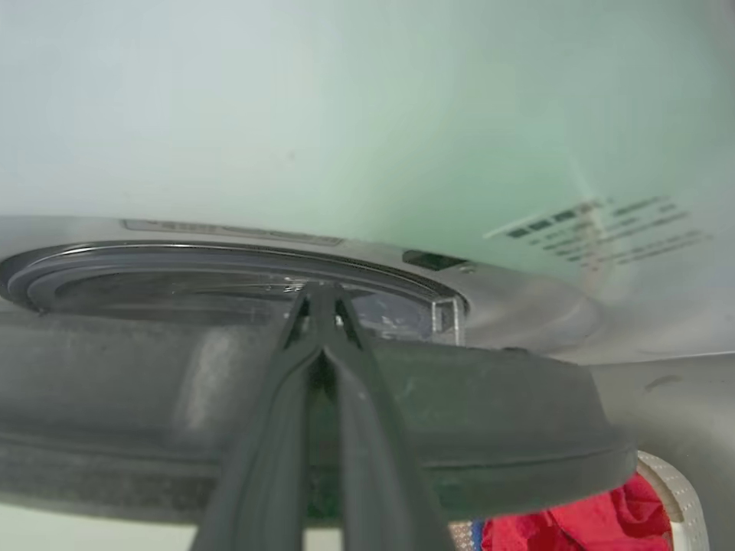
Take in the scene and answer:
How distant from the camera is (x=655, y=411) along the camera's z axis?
0.51 metres

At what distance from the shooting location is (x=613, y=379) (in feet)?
1.77

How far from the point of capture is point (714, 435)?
46.0cm

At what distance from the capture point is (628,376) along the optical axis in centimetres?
52.8

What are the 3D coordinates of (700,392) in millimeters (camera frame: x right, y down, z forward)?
(384, 136, 475)

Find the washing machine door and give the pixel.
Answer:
(20, 397)

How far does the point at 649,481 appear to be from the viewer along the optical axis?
388 mm

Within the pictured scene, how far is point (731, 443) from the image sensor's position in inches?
17.62

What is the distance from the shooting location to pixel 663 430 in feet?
1.63

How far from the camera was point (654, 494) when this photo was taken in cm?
38.6
